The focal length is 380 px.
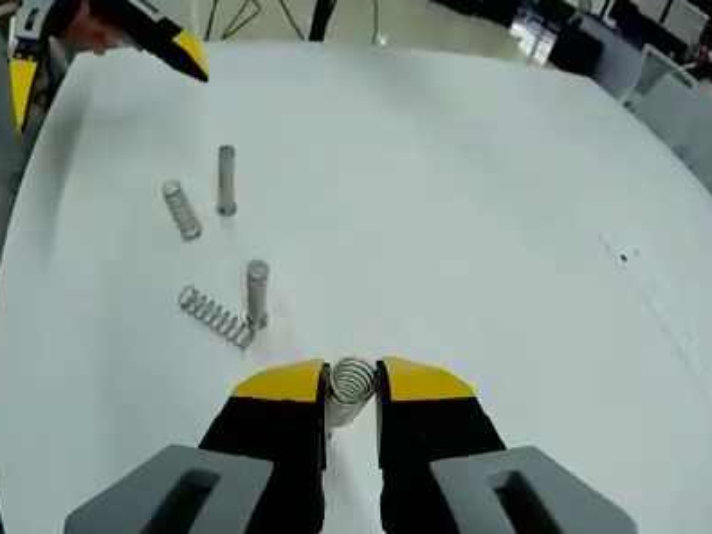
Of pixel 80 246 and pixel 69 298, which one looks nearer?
pixel 69 298

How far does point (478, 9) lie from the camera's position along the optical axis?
163.94 inches

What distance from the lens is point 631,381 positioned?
0.272 metres

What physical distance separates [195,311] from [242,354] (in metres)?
0.042

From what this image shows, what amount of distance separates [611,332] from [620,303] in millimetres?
48

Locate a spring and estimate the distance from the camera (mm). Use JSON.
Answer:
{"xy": [356, 385], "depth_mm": 125}

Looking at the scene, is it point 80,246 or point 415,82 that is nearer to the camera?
point 80,246

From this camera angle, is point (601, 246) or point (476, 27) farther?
point (476, 27)

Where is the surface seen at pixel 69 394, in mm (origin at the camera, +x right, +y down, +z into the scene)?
(-166, 85, 172)

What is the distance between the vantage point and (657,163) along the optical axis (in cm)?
63.3

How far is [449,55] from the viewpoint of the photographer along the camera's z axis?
63.9 cm

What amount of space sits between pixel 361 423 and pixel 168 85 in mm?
407

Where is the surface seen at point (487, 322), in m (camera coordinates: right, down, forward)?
(0.101, 0.045, 0.282)

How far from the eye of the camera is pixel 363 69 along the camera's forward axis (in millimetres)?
504

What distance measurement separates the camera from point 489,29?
399.5cm

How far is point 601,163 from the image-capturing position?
1.723ft

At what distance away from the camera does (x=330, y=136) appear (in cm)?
37.9

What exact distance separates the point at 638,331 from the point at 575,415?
0.146 meters
